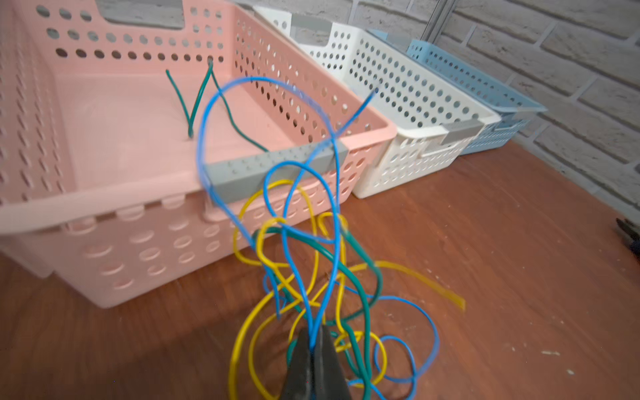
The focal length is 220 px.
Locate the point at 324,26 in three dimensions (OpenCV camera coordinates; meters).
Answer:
(0.016, -0.275, 0.367)

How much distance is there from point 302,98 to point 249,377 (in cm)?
22.2

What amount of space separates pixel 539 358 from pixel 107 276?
290mm

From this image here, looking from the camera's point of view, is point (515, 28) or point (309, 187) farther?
point (515, 28)

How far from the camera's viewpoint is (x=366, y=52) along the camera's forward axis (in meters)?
0.40

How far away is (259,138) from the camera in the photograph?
252mm

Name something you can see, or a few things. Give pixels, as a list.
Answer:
- blue cable (312, 331)

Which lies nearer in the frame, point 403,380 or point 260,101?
point 403,380

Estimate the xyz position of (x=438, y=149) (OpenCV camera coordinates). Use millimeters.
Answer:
(138, -59, 251)

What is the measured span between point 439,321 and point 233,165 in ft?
0.59

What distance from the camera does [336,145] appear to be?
0.13 m

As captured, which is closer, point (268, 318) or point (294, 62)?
point (268, 318)

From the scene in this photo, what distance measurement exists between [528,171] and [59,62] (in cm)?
67.7

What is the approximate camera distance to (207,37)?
28.8cm

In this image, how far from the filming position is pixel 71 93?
8.57 inches

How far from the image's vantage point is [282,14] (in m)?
0.32

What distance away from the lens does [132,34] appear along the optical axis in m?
0.25

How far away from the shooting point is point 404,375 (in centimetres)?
14.0
